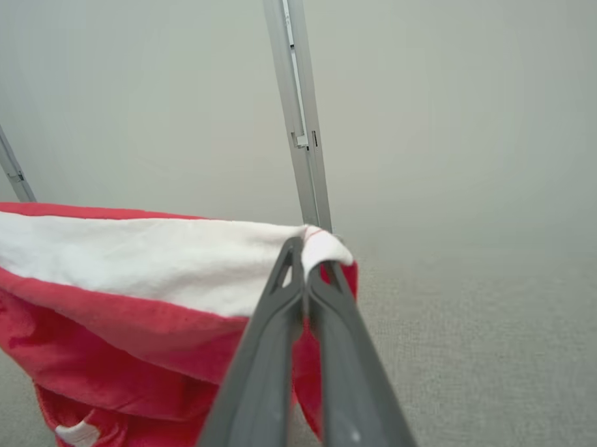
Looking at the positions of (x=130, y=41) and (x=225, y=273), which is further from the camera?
(x=130, y=41)

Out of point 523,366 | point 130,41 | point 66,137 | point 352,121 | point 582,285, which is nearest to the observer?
point 523,366

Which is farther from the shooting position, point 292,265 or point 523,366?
point 523,366

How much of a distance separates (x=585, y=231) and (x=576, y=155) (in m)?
0.160

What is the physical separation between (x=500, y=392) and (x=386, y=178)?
530 mm

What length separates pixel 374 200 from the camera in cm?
74.4

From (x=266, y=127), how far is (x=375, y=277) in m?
0.488

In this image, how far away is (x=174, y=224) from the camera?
0.482 ft

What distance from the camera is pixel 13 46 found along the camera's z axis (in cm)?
86.4

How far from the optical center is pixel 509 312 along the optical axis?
310 millimetres

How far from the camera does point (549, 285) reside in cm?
34.0

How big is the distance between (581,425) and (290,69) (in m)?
0.694

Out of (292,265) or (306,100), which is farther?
(306,100)

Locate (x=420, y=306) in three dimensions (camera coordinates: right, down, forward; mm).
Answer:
(127, 86, 337)

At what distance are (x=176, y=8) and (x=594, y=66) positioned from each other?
0.818 meters

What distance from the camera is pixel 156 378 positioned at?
20.9 centimetres

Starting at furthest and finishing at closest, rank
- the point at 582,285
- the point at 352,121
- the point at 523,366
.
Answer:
the point at 352,121 > the point at 582,285 > the point at 523,366

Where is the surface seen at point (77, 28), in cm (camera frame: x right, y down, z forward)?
(-56.4, -49.9, 78.4)

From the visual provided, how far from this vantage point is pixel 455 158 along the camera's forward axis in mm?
655

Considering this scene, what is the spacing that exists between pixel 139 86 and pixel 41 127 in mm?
423

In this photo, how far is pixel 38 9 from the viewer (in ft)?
2.599

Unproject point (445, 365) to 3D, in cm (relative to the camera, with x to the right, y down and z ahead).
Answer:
(12.1, 11.7, 26.5)

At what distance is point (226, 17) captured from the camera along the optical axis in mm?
673
